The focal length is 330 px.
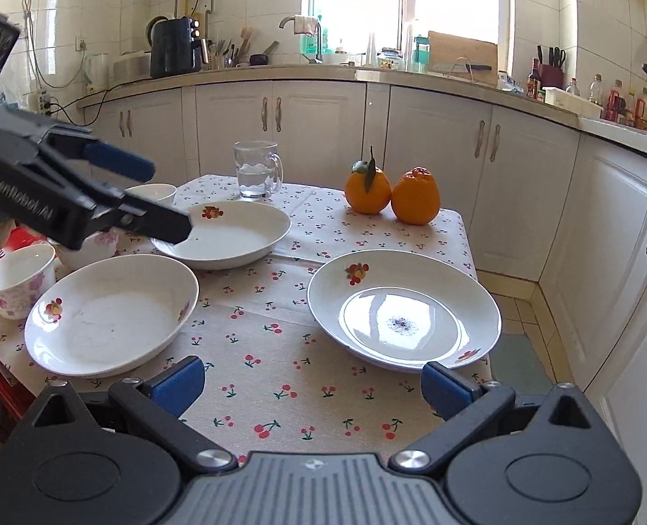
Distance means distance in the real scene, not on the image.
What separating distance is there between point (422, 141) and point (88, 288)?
1.16m

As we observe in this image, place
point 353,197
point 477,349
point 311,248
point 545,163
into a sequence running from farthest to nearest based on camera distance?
point 545,163, point 353,197, point 311,248, point 477,349

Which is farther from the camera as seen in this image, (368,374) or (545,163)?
(545,163)

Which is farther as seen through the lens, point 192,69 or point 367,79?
point 192,69

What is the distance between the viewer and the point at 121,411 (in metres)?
0.07

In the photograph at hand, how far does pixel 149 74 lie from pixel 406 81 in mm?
1315

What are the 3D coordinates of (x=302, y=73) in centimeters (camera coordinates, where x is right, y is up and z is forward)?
(-7.5, 71.0, 111.7)

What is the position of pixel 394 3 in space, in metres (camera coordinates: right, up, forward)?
(0.380, 1.379, 1.360)

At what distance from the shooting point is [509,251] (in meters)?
1.24

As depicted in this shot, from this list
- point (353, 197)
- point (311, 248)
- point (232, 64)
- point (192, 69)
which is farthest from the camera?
point (232, 64)

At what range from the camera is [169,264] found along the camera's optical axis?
32.6 cm

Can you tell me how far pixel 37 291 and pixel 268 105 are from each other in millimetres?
1185

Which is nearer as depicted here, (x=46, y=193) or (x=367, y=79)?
(x=46, y=193)

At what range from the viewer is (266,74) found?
1148 millimetres

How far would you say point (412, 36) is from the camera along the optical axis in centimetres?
133.3

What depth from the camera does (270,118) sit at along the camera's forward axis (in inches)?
49.90

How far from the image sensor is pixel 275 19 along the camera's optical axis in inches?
57.29

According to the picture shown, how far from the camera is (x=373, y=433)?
8.14 inches

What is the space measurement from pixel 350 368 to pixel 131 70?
187.9 centimetres

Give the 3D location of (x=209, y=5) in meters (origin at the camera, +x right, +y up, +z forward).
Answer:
(-0.644, 1.518, 1.455)

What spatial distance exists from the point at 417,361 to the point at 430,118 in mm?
1090

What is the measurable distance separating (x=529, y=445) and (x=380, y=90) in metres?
1.26

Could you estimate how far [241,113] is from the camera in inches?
50.59
